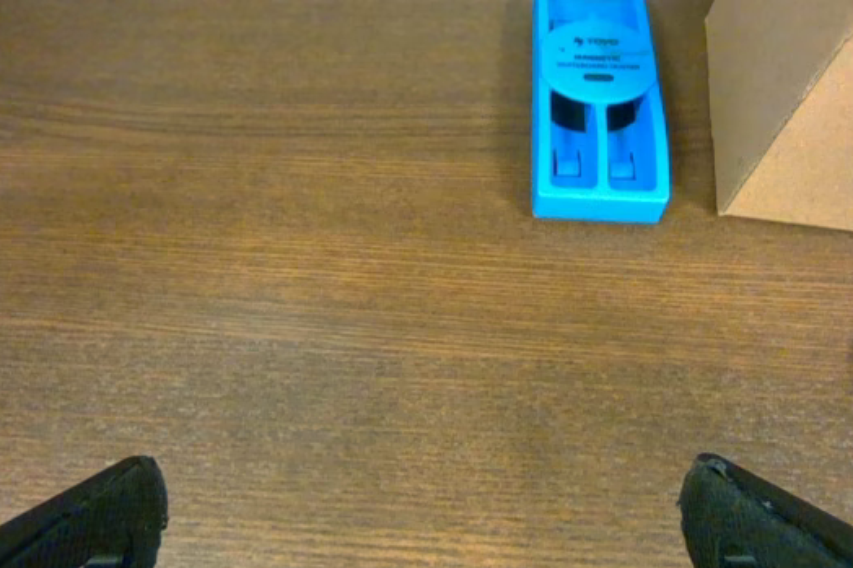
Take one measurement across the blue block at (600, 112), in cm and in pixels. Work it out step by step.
Real size: about 5.5 cm
Edge pixels: (533, 112), (663, 112)
Apparent size = 663 - 533 = 130 px
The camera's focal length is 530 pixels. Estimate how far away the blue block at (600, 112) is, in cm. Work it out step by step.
Depth = focal length * real size / apparent size = 530 * 5.5 / 130 = 22.4 cm
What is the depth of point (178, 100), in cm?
27.7
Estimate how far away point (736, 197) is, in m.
0.211
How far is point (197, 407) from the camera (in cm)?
19.6
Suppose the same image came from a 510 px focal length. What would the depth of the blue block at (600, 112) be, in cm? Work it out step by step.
Depth = focal length * real size / apparent size = 510 * 5.5 / 130 = 21.6 cm
